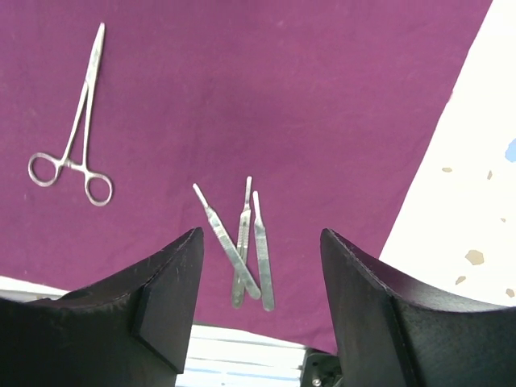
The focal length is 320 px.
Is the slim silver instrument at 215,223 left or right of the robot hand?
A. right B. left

B

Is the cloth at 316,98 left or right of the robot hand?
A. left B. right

B

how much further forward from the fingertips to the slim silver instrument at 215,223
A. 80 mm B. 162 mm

A

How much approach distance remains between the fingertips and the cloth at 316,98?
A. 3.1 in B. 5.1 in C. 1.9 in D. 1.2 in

B

